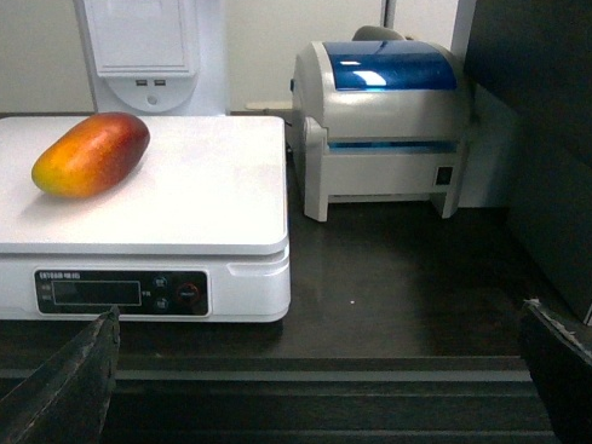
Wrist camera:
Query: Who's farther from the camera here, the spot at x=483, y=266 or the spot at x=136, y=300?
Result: the spot at x=483, y=266
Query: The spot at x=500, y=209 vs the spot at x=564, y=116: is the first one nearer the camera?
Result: nope
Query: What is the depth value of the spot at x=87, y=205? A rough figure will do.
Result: 398 millimeters
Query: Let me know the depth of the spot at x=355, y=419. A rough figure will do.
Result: 412 millimeters
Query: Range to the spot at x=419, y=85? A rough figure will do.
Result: 502 millimeters
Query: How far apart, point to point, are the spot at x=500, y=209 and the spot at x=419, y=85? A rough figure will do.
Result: 178 millimeters
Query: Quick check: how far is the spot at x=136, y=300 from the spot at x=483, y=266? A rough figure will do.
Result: 324 millimeters
